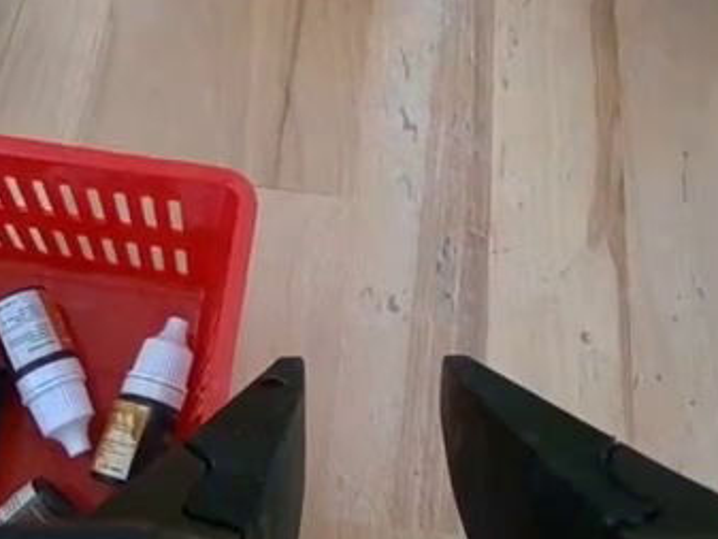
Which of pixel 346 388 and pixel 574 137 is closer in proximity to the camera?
pixel 346 388

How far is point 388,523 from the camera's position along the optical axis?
0.651 feet

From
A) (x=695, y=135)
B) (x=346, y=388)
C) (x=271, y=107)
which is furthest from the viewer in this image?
(x=695, y=135)

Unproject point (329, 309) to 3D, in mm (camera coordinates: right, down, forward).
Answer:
(-10, 13, 216)

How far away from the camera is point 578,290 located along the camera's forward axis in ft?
0.755

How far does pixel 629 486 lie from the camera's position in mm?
67

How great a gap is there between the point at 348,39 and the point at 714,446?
7.08 inches

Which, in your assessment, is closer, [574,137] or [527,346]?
[527,346]

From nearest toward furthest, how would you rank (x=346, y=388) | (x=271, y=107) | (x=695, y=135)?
(x=346, y=388), (x=271, y=107), (x=695, y=135)

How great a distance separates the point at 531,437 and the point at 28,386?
15.0 cm

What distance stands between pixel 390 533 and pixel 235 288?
90 mm

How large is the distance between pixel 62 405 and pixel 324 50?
5.83 inches

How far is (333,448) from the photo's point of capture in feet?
0.665

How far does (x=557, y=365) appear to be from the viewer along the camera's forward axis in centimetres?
22.1

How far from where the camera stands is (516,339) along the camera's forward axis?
0.222 metres

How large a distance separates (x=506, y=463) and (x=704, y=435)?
169 millimetres

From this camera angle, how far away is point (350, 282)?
21.9 cm

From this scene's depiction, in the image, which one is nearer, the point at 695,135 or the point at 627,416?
the point at 627,416

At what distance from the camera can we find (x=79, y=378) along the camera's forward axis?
185 mm

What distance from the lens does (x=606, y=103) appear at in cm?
25.5

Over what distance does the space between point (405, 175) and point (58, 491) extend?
0.143m

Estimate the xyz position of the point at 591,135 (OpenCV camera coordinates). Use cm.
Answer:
(8.1, -4.7, 24.9)

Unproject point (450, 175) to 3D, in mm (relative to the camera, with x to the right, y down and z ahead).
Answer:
(30, -32, 236)
